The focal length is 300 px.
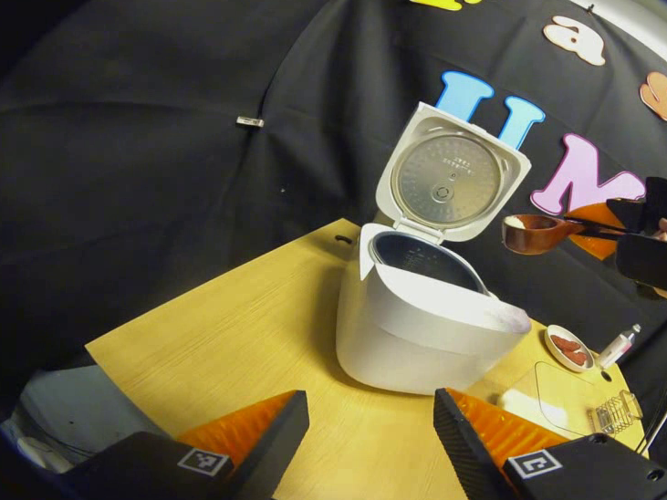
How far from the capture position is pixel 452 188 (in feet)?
1.565

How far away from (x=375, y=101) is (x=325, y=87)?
0.171 metres

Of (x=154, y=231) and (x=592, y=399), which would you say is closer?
(x=592, y=399)

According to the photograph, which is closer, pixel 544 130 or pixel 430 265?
pixel 430 265

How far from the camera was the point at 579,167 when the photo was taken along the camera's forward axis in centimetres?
60.1

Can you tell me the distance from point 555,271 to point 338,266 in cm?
67.8

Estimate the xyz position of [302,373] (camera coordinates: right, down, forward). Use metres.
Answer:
(-0.046, 0.187, 0.358)

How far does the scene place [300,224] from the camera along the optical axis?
962 millimetres

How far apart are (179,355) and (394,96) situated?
86.4cm

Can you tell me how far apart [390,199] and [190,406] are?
0.468m

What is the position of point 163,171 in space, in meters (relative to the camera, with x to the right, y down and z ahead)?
(-0.452, -0.236, 0.647)

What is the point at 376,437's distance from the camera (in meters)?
0.287

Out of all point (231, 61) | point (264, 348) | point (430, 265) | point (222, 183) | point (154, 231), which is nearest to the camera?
point (264, 348)

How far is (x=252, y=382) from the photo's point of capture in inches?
12.53

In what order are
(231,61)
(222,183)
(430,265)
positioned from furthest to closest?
1. (222,183)
2. (231,61)
3. (430,265)

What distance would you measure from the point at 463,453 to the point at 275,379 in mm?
298

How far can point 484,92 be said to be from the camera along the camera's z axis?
63.5 cm

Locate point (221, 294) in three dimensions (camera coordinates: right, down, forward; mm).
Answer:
(-186, 80, 449)

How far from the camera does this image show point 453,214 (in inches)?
19.79

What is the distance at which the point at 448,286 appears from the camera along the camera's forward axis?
0.302 m

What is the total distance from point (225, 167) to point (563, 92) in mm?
1080

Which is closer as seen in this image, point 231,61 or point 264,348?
point 264,348

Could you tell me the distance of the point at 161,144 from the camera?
1.954ft
